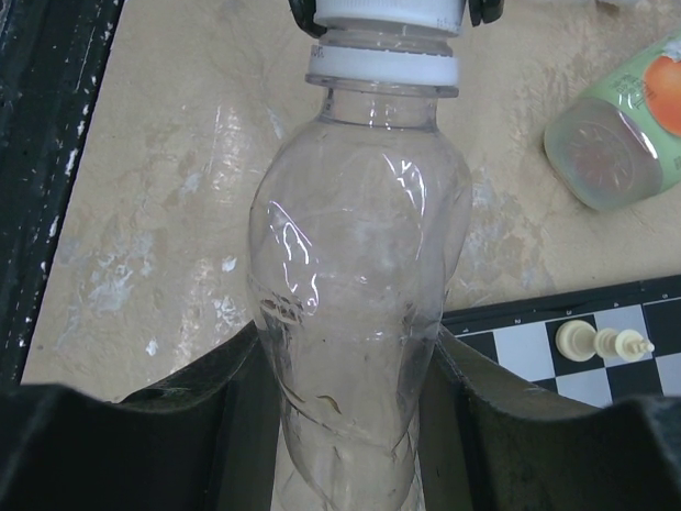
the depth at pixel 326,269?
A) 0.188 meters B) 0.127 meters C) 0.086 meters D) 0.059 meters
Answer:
C
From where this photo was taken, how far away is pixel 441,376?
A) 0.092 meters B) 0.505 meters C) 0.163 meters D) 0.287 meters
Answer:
A
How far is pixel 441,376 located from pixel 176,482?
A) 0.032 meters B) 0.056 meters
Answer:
B
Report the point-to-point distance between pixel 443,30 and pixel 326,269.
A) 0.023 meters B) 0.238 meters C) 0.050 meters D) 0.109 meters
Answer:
C
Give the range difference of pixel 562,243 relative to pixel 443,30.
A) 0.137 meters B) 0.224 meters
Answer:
B
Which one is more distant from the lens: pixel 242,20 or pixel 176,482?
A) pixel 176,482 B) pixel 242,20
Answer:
B
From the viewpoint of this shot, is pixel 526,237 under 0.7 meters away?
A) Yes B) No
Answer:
A
